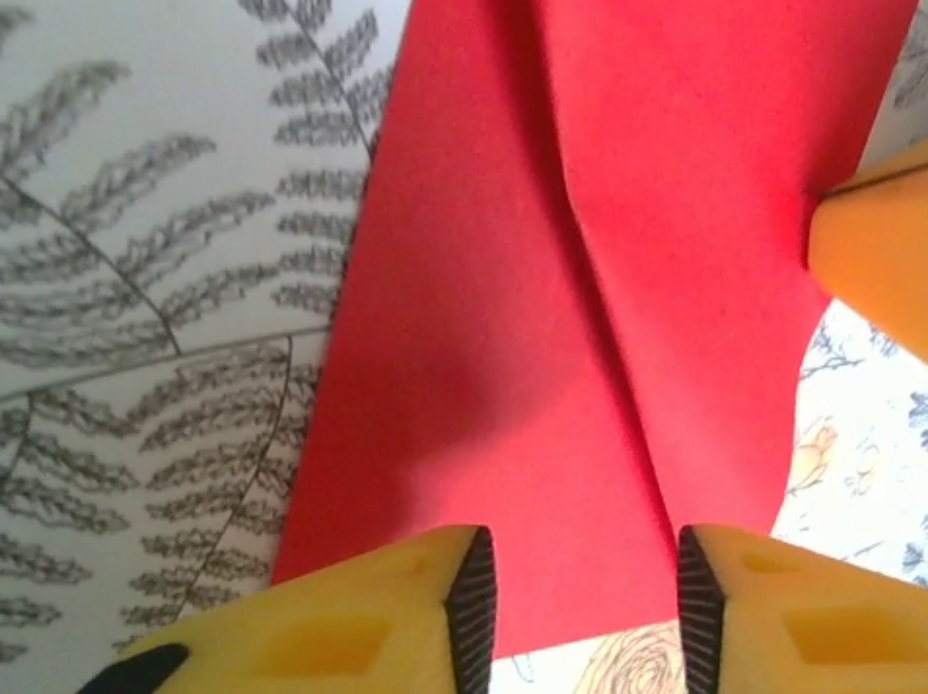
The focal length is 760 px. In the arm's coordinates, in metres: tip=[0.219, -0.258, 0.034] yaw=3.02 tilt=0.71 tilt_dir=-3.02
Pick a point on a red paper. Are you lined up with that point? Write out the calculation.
Red paper: pixel (664, 10)
Going straight down, the gripper lands at: (493, 487)
Gap right in the picture ≈ 0.031 m
Gap up in the picture ≈ 0.065 m
Picture right, in the arm's axes = (cos(yaw), sin(yaw)) = (cos(3.02), sin(3.02)) = (-0.993, 0.121)
Picture up, in the arm's axes = (-sin(yaw), cos(yaw)) = (-0.121, -0.993)
Move = gap right · picture right + gap up · picture up = 0.031 · (-0.993, 0.121) + 0.065 · (-0.121, -0.993) = (-0.039, -0.061) m
Target = tip + move = (0.219, -0.258) + (-0.039, -0.061) = (0.180, -0.319) m
Length of the move = √((-0.039)² + (-0.061)²) = 0.072 m
Lined up (within 0.02 m)? 0.072 ≥ 0.02, so no
